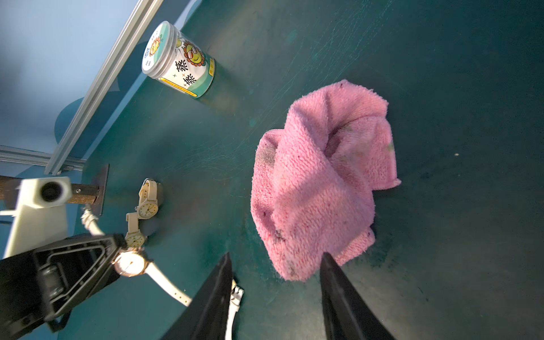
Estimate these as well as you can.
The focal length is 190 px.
**Could you tell me the width of the crumpled pink cloth in centimeters?**
12.9 cm

**In this picture, how far from the camera is the crumpled pink cloth in centimeters?**
11.7 cm

**Find the distance between the dial and the camera. (Unit: centimeters)**
19.2 cm

**what's the real distance the crumpled pink cloth seen at (320, 183) to the dial seen at (129, 263)
(Unit: centimeters)**
20.8 cm

